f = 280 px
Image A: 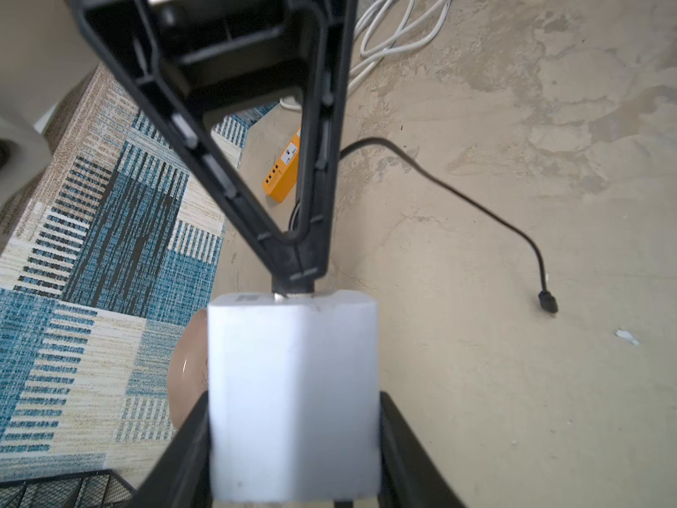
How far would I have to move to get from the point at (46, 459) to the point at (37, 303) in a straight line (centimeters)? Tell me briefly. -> Estimated: 22.7 cm.
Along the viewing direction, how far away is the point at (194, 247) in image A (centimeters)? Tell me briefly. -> Close to 60.4 cm.
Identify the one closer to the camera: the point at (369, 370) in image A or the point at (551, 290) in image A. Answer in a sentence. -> I'd say the point at (369, 370) in image A.
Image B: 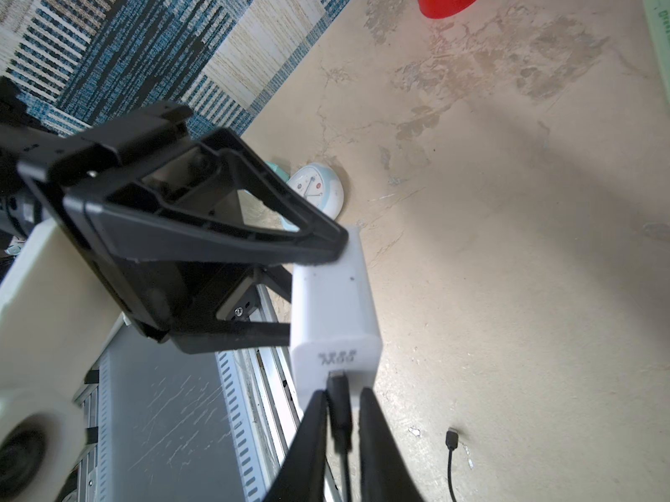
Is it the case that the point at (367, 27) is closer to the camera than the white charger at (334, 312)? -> Nope.
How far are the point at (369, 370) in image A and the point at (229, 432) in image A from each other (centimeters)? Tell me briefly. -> Best guess: 4.0 cm.
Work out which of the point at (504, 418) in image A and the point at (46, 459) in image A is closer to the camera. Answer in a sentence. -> The point at (504, 418) in image A is nearer the lens.
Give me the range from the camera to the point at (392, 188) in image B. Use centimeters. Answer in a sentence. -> It's about 36.8 cm away.
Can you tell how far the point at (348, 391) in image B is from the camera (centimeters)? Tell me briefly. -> 9.5 cm, roughly.
